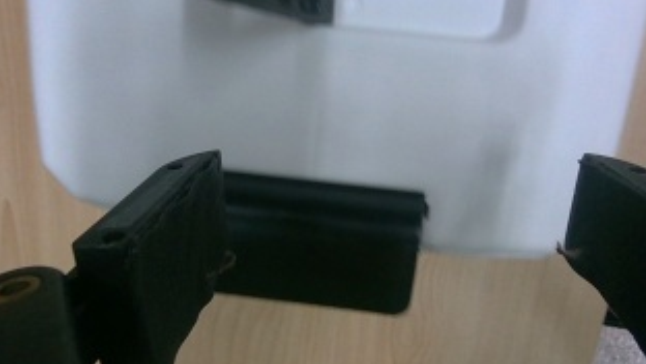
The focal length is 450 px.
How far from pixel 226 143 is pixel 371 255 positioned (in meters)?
0.06

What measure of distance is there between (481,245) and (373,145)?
4.6cm

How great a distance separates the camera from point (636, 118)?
0.816 feet

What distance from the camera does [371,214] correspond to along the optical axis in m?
0.13

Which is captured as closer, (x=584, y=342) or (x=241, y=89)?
(x=241, y=89)

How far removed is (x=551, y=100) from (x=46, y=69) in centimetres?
15.7

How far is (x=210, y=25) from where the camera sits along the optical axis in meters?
0.14

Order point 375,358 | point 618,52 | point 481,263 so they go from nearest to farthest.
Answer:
point 618,52, point 481,263, point 375,358

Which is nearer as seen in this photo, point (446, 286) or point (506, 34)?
point (506, 34)

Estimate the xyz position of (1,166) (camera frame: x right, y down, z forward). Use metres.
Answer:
(-0.213, -0.011, 0.313)

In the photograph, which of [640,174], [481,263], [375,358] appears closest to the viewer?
[640,174]

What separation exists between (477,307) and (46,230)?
29.5 cm

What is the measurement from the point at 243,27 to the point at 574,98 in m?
0.10

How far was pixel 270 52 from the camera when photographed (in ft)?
0.45

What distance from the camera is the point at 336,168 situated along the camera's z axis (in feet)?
0.46

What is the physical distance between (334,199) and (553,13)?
0.275 feet

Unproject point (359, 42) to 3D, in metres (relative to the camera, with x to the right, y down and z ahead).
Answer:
(0.011, -0.042, 0.132)

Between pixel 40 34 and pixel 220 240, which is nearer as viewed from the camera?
pixel 220 240

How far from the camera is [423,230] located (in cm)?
13.9

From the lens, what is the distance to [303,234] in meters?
0.13

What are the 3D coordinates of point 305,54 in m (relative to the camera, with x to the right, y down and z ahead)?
(-0.005, -0.038, 0.134)

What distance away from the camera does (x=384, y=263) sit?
0.13 metres

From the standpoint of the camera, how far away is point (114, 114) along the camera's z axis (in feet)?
0.48
